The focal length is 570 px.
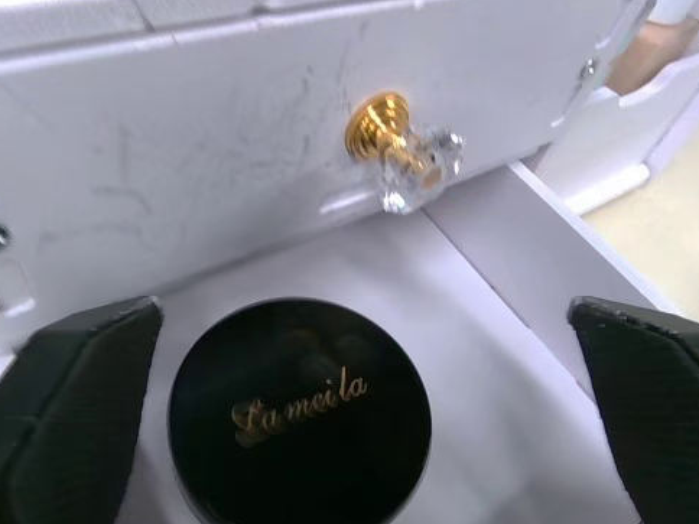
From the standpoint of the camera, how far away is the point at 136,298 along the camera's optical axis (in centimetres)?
10.0

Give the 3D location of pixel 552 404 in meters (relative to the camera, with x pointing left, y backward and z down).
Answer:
(-0.063, -0.179, 0.044)

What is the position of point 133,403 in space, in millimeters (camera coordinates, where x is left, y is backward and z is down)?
(31, -80, 20)

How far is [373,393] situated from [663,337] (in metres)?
0.048

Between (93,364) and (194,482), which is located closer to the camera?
(93,364)

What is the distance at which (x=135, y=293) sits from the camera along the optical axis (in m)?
0.101

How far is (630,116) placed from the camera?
208 mm

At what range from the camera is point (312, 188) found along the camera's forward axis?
0.111 meters

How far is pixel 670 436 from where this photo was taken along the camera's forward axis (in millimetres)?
74

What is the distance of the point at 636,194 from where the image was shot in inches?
10.84

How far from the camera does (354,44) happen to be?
0.092 m

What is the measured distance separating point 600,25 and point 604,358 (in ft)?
0.258

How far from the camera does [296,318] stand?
11.2cm

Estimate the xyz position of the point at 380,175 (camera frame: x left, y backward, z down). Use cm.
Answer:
(-0.6, -11.7, -1.8)

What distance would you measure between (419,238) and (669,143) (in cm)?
13.0

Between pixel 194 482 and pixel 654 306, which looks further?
pixel 654 306

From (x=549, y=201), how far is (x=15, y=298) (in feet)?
0.433

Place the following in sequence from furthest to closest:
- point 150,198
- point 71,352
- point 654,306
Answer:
point 654,306, point 150,198, point 71,352

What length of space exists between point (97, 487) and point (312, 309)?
0.182 ft

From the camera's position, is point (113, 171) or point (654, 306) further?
point (654, 306)

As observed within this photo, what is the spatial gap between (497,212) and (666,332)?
100mm

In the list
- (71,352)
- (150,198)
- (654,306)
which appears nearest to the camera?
(71,352)

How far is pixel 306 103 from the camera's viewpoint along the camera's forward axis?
0.095m
